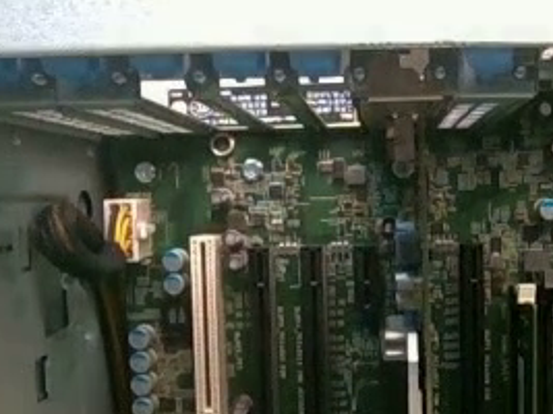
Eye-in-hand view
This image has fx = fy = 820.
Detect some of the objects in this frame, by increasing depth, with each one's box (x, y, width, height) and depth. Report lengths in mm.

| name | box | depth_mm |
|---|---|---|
| blue plastic clip | [213, 52, 54, 29] | 197 |
| blue plastic clip | [464, 48, 52, 37] | 201 |

